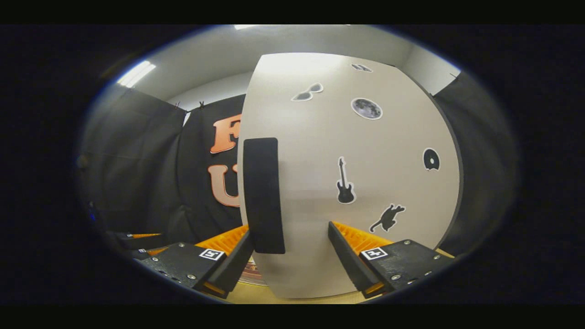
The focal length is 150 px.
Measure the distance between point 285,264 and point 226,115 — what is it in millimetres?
1052

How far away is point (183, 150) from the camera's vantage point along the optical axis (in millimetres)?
872

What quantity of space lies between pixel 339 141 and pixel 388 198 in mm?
111

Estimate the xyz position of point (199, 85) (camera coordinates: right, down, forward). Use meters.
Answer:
(-1.534, -1.531, 1.637)

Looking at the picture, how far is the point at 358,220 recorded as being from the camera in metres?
0.160

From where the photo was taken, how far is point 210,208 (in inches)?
32.94

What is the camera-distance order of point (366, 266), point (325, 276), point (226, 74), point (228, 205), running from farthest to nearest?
point (226, 74) > point (228, 205) > point (325, 276) > point (366, 266)

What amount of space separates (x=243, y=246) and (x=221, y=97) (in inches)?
74.75

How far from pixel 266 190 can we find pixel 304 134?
94 millimetres

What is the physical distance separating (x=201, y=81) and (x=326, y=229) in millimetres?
2617

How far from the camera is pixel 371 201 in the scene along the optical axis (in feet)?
0.537

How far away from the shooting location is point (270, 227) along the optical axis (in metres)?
0.128

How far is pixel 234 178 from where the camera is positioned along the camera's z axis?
81.0 centimetres

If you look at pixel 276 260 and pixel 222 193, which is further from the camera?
pixel 222 193

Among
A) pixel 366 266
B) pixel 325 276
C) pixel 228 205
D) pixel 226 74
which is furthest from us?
pixel 226 74

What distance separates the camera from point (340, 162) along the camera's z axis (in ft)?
0.568

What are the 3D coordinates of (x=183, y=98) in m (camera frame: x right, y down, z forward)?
(-1.807, -1.297, 1.600)

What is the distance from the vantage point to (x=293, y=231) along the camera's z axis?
6.33 inches

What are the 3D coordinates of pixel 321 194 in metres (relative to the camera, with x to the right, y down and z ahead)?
(0.034, 0.035, 0.168)

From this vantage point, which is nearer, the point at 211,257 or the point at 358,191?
the point at 211,257

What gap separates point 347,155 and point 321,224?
4.01 inches

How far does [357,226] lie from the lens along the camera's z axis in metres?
0.159

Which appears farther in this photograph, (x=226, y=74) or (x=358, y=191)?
(x=226, y=74)
